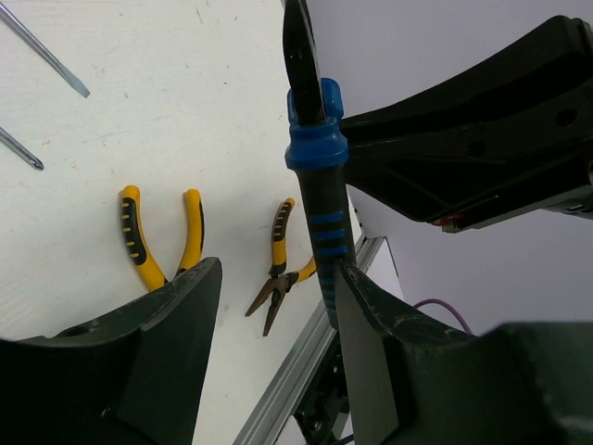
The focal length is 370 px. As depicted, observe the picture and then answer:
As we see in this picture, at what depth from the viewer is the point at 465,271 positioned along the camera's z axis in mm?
665

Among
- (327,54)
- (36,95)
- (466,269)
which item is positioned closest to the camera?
(36,95)

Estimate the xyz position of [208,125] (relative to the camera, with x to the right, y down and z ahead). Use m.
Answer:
(-0.081, -0.099, 0.360)

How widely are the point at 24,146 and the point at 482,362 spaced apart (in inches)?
10.73

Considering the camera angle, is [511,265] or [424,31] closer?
[424,31]

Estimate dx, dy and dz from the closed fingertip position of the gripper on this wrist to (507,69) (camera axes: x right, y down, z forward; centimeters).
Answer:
(10.0, -8.5, 0.8)

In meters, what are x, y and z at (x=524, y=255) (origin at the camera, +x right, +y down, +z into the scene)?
(0.393, 0.049, 0.602)

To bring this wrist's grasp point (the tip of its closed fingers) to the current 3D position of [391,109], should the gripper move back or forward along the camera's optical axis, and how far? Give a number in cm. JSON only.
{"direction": "forward", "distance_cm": 3.2}

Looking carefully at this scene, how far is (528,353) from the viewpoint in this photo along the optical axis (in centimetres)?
3.3

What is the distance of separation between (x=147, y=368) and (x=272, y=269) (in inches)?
13.22

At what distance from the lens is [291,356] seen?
42.6cm

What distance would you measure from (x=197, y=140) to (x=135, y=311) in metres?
0.280

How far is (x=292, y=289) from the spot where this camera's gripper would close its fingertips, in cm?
30.0

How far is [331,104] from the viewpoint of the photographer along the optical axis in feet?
0.454

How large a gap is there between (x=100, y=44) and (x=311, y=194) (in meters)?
0.245

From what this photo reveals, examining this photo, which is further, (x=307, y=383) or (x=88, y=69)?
(x=307, y=383)

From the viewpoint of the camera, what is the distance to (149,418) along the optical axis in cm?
7.7

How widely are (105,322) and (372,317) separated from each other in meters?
0.062

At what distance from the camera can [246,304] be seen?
1.228 feet

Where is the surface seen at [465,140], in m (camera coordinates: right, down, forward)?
(0.079, -0.038, 0.162)

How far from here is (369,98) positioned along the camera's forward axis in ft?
1.929

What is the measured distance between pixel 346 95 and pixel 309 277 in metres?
0.320

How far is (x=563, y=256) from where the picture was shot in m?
0.575

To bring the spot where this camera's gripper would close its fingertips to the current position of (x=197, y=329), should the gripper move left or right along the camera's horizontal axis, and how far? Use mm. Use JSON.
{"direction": "left", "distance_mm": 23}

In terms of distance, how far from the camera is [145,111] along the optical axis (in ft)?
0.990

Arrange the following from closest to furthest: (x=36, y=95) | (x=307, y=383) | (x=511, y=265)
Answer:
(x=36, y=95) → (x=307, y=383) → (x=511, y=265)

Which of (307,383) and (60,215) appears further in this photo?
(307,383)
